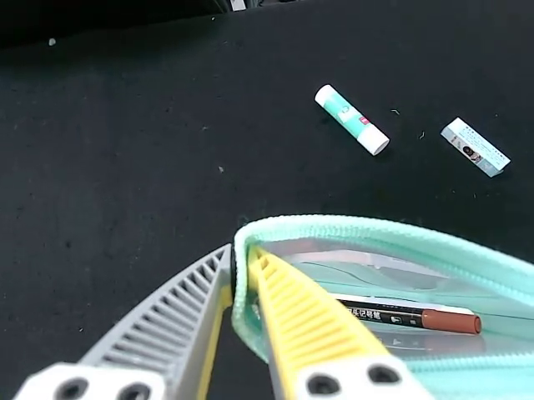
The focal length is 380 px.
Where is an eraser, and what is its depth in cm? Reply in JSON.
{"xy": [459, 133], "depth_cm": 29.4}
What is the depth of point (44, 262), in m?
0.282
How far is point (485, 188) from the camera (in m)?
0.289
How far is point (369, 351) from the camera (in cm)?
9.0
